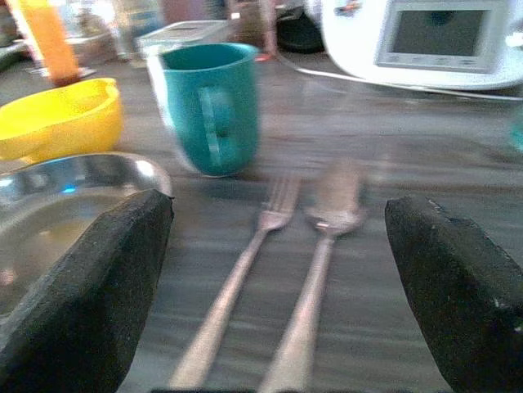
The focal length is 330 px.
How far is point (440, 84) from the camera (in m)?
0.36
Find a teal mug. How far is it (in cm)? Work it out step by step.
Location: (209, 106)
Edge pixels: (163, 110), (257, 108)
Span in pixels = √((257 - 163)² + (110 - 108)²) = 94 px
True span ≈ 6.8 cm
Depth = focal length × true span / span in pixels = 330 × 6.8 / 94 = 23.9 cm
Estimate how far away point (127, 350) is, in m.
0.07
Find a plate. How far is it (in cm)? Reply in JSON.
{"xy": [51, 200], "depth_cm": 25.1}
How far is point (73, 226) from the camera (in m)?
0.23
